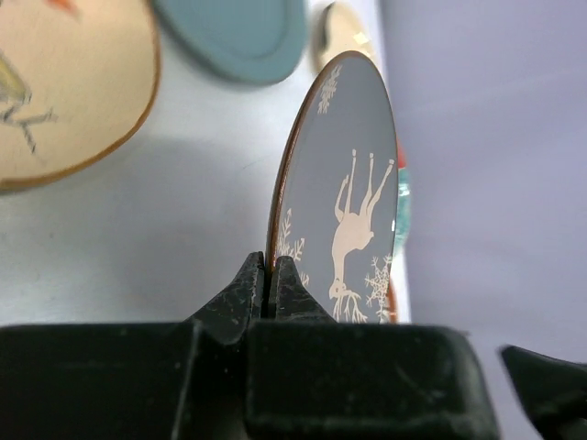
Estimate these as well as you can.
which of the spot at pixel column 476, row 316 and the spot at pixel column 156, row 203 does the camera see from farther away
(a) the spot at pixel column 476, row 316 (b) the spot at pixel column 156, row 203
(a) the spot at pixel column 476, row 316
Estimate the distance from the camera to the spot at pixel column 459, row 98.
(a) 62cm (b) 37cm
(a) 62cm
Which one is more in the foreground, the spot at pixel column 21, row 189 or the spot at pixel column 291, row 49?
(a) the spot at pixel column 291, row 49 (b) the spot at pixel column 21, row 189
(b) the spot at pixel column 21, row 189
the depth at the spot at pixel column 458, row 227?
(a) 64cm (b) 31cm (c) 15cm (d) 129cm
(a) 64cm
